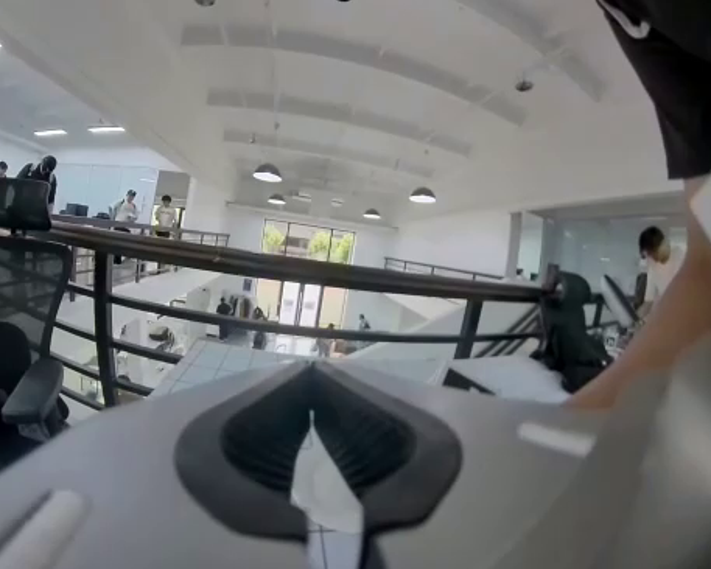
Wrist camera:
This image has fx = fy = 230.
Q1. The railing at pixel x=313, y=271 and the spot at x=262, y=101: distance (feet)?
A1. 14.4

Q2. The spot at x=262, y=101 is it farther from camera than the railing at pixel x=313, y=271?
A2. yes

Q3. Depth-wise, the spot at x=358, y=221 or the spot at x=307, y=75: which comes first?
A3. spot at x=307, y=75

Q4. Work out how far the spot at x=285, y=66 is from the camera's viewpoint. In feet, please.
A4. 8.0

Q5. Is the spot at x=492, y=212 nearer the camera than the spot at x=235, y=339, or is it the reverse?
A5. spot at x=492, y=212

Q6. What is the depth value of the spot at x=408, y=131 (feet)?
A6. 13.3

